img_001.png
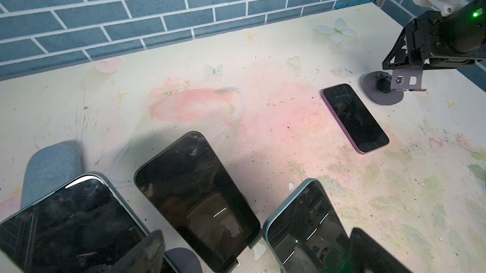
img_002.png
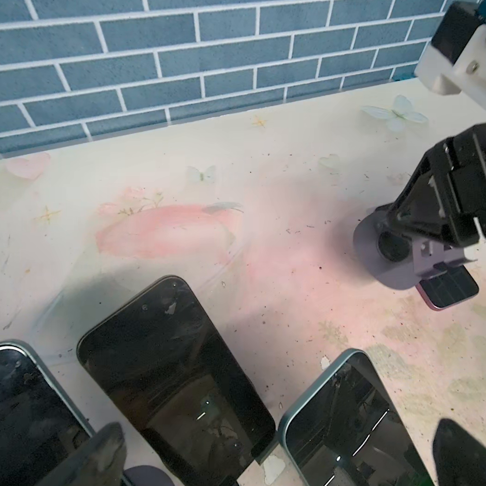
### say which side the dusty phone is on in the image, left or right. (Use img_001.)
Right.

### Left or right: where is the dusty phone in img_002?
Left.

